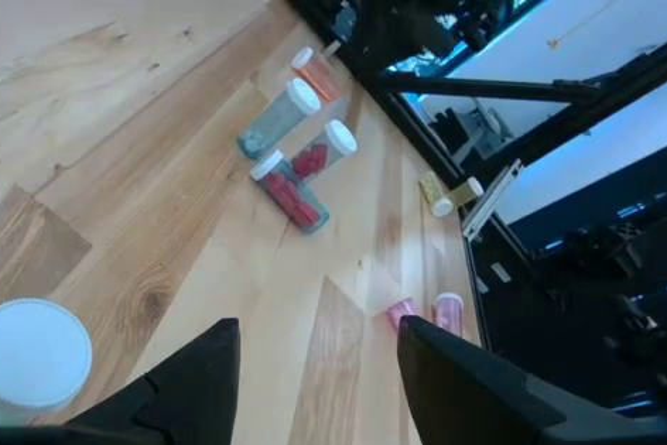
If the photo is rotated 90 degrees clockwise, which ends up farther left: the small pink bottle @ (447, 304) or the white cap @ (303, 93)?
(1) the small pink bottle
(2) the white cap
(1) the small pink bottle
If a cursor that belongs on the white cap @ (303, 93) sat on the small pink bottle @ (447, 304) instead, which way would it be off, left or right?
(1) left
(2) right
(2) right
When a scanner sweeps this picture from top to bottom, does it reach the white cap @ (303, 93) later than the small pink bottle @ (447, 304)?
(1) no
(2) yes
(1) no
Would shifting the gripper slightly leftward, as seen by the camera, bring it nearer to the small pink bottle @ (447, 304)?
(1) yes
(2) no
(2) no
